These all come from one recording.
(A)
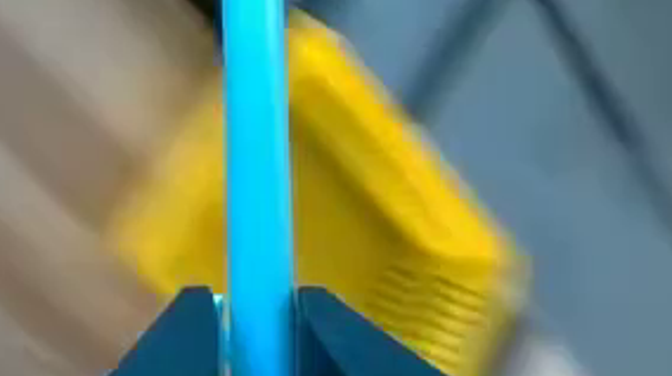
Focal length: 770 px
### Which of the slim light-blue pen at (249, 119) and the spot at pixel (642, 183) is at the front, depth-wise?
the slim light-blue pen at (249, 119)

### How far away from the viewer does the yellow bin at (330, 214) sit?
about 36 centimetres

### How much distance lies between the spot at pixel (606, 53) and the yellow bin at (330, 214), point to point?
about 155 centimetres

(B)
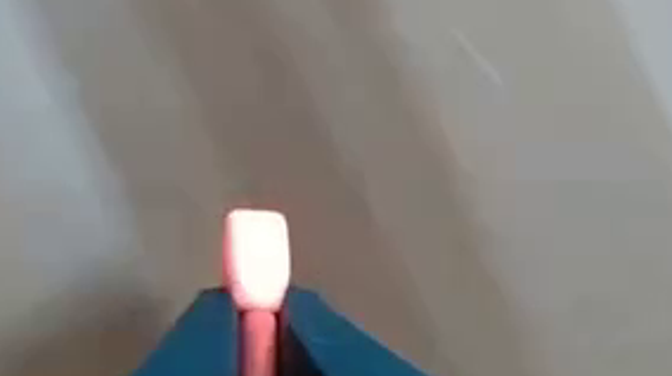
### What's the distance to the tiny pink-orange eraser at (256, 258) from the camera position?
about 11 centimetres

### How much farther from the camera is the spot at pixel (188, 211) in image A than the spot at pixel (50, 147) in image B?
19 centimetres

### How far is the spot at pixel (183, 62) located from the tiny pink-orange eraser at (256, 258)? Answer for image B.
about 4 centimetres

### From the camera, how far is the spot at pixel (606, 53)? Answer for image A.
about 177 centimetres

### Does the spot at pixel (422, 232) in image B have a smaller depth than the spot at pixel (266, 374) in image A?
no

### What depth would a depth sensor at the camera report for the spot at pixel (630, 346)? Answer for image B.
about 14 centimetres

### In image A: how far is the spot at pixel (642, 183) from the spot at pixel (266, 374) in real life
about 189 centimetres

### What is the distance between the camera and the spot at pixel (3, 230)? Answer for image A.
about 26 centimetres

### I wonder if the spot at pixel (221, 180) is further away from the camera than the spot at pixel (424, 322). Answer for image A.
no

